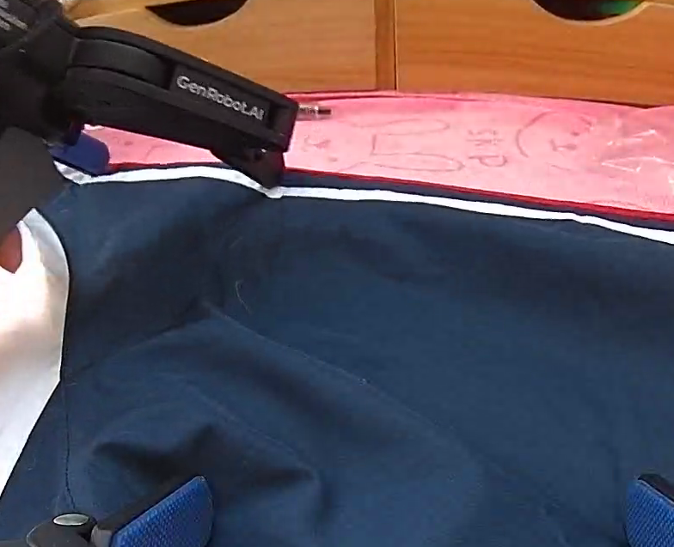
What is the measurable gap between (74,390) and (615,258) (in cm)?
17.1

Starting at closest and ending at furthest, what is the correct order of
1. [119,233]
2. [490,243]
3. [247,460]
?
[247,460] → [490,243] → [119,233]

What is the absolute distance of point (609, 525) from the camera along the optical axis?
0.14 metres

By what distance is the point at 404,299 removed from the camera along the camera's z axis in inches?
8.02

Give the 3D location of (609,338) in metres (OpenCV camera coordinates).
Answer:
(0.081, 0.019, 0.179)

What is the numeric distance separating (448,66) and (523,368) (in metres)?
0.25

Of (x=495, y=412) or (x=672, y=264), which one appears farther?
(x=672, y=264)

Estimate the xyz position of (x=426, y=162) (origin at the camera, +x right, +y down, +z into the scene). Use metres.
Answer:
(0.044, -0.055, 0.315)

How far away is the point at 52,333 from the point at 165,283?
1.70 inches

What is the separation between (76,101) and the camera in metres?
0.19

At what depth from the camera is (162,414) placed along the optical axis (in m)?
0.16

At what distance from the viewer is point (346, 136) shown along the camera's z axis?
0.35 meters

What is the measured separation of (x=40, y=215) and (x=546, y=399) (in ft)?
0.76

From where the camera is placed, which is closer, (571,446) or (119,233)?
(571,446)

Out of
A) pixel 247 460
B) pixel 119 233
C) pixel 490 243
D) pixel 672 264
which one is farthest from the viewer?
pixel 119 233

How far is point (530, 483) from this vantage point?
0.476 ft

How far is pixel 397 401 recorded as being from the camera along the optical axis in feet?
0.53

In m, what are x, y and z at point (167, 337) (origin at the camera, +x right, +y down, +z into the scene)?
(-0.052, 0.019, 0.193)

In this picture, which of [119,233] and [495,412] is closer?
[495,412]

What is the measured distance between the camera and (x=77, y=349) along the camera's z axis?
0.19 metres

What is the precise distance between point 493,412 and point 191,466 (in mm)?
79

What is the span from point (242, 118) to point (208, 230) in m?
0.05

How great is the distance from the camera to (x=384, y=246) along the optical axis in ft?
0.73
